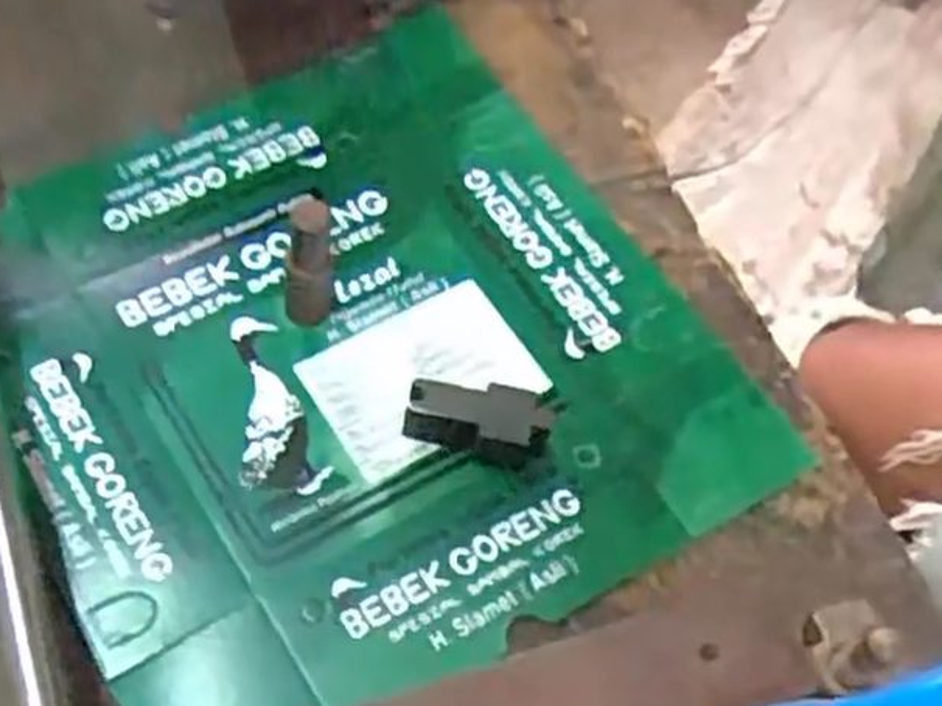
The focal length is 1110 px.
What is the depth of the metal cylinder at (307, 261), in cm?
44.7
